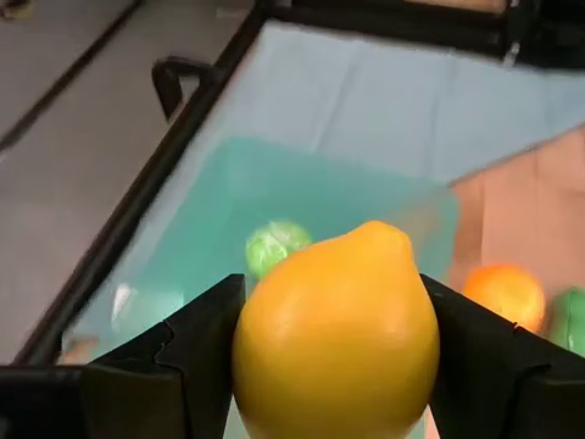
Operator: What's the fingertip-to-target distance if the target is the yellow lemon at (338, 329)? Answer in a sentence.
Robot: From the fingertips, the distance to the yellow lemon at (338, 329) comes to 0.042 metres.
